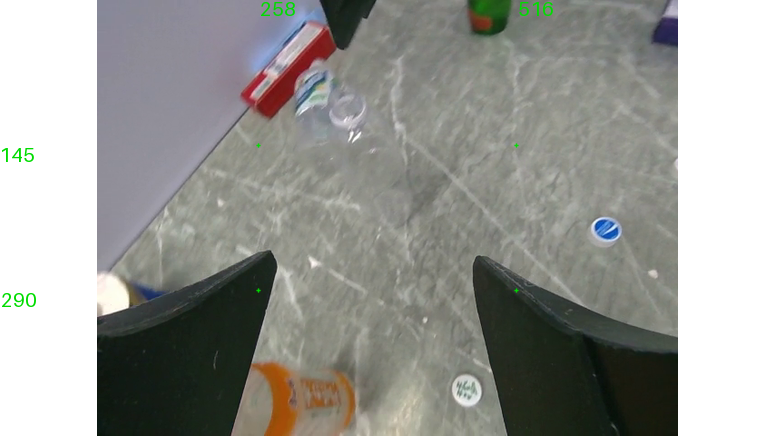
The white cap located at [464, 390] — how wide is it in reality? Somewhere near 3.0 cm.
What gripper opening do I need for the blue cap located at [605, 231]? I'd estimate 3.2 cm.
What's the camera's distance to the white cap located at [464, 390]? Somewhere near 35.2 cm.
